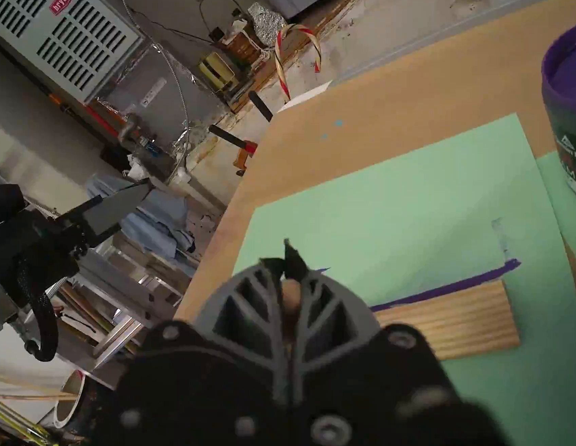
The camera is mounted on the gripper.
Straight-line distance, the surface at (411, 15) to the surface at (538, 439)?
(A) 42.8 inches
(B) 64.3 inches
(B) 64.3 inches
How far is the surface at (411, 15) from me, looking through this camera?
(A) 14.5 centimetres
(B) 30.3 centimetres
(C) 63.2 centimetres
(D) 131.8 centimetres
(D) 131.8 centimetres
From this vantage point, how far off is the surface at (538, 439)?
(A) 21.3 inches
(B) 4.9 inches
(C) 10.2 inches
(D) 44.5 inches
(B) 4.9 inches
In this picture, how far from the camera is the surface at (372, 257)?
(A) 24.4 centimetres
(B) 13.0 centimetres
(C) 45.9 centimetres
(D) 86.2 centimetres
(A) 24.4 centimetres
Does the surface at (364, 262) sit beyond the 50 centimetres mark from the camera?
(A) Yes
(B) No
(B) No
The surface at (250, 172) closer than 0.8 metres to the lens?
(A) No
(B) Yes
(B) Yes
